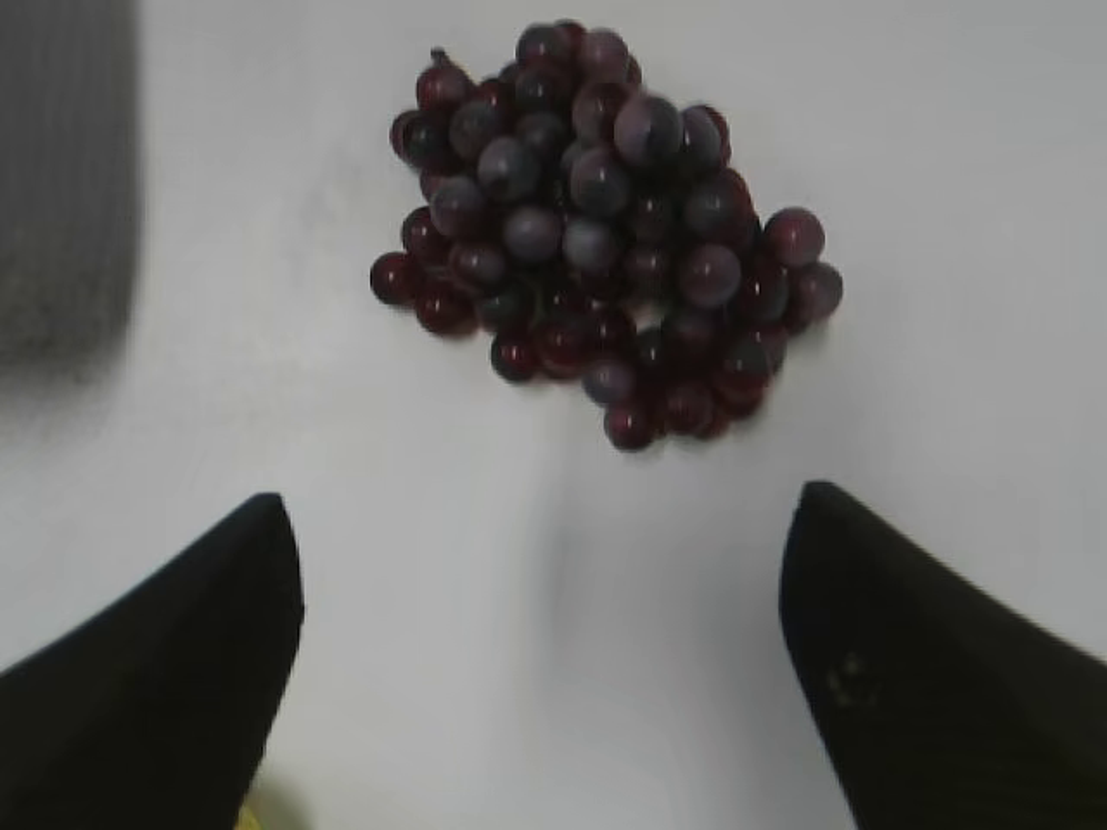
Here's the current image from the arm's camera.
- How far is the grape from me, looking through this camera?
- roughly 0.239 meters
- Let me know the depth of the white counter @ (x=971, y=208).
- roughly 0.283 meters
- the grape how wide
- roughly 0.016 meters
